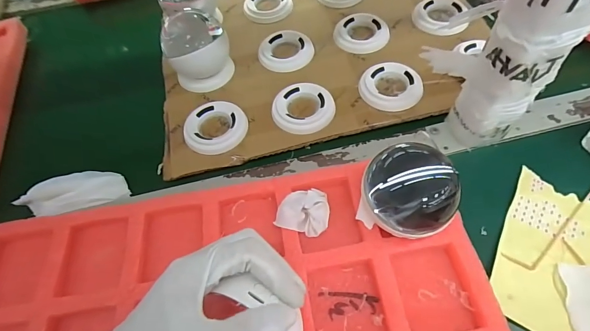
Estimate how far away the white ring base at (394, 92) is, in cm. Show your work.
Endpoints: (358, 87), (423, 87)
Real size ~ 7.7 cm
Size in pixels = 423 - 358 = 65 px
Focal length ~ 340 px
Distance = focal length * real size / size in pixels = 340 * 7.7 / 65 = 40.3 cm
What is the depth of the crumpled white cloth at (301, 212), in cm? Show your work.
Endpoints: (276, 212), (330, 212)
Real size ~ 4.8 cm
Size in pixels = 330 - 276 = 54 px
Distance = focal length * real size / size in pixels = 340 * 4.8 / 54 = 30.2 cm
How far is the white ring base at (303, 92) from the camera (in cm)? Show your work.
Endpoints: (271, 108), (335, 108)
Real size ~ 7.4 cm
Size in pixels = 335 - 271 = 64 px
Distance = focal length * real size / size in pixels = 340 * 7.4 / 64 = 39.3 cm
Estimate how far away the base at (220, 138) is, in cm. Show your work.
Endpoints: (183, 127), (248, 127)
Real size ~ 7.4 cm
Size in pixels = 248 - 183 = 65 px
Distance = focal length * real size / size in pixels = 340 * 7.4 / 65 = 38.7 cm
